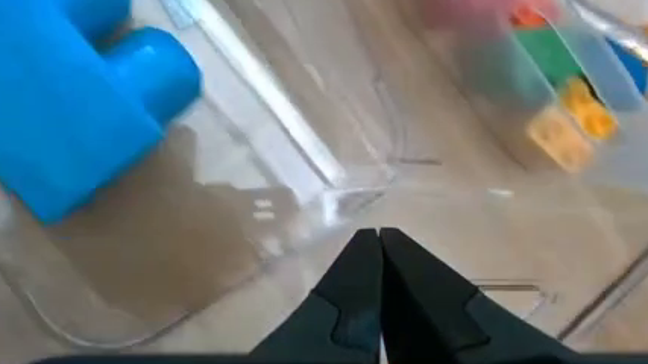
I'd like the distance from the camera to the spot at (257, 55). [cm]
18.1 cm
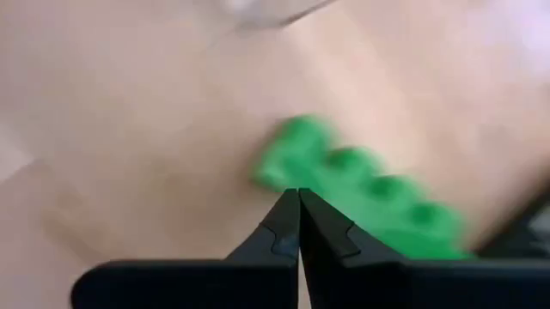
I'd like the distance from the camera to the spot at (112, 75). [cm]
13.8 cm
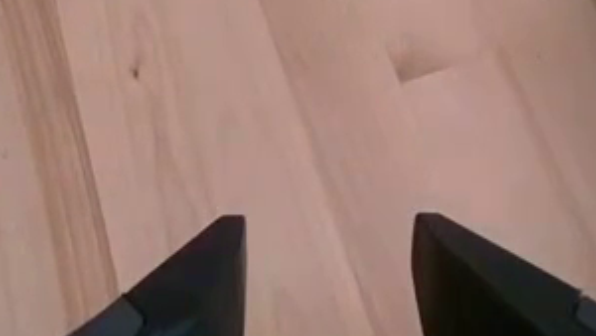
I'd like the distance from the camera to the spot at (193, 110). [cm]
28.8 cm
